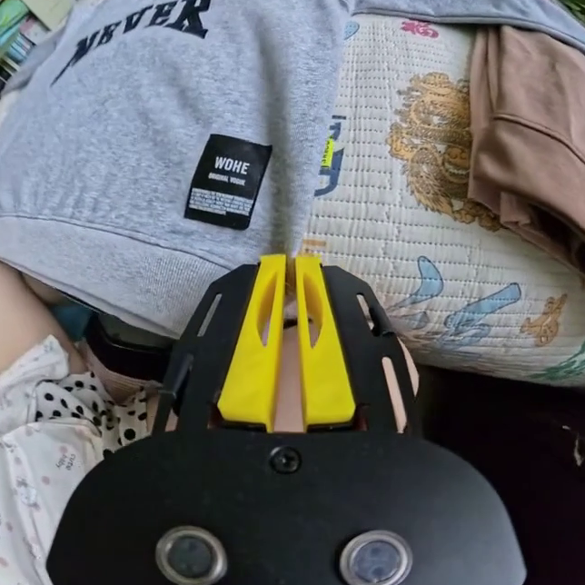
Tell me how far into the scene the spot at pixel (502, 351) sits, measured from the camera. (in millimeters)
250 millimeters
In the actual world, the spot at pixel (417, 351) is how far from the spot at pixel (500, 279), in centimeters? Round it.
12 centimeters
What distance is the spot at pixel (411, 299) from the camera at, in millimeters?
242 millimeters
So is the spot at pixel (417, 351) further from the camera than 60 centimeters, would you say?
No
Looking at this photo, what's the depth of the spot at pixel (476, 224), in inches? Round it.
9 inches
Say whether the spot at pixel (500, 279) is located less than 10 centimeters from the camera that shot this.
No
